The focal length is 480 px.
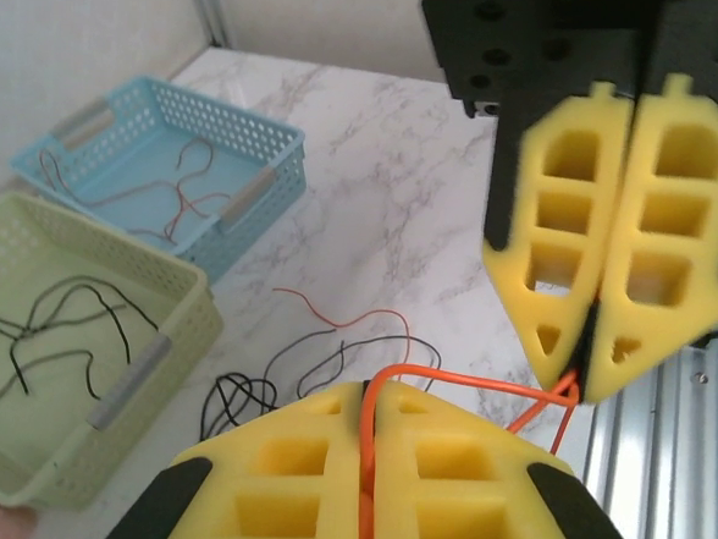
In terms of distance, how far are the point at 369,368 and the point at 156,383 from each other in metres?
0.18

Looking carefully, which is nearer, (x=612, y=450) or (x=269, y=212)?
(x=612, y=450)

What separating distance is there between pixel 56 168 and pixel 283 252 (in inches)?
11.45

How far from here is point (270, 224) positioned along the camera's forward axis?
55.4 cm

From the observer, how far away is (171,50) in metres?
0.81

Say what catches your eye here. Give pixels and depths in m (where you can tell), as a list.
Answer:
- blue basket (250, 168)
- green basket (159, 351): 0.377 m

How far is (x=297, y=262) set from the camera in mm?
521

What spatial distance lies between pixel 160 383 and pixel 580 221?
0.39 m

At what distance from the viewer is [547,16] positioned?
10.4 cm

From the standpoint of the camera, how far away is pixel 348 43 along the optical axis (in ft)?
2.63

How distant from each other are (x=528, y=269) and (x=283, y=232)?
0.47 meters

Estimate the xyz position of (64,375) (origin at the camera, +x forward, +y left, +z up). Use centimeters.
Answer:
(45.7, 28.3, -10.2)

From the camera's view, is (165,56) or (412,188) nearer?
(412,188)

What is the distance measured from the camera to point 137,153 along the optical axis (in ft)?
2.17

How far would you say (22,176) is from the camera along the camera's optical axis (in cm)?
52.7

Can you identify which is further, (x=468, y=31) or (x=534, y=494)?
(x=468, y=31)

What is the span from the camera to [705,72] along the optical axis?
0.283 feet

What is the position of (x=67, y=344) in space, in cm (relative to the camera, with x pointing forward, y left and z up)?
(47.9, 29.3, -7.5)
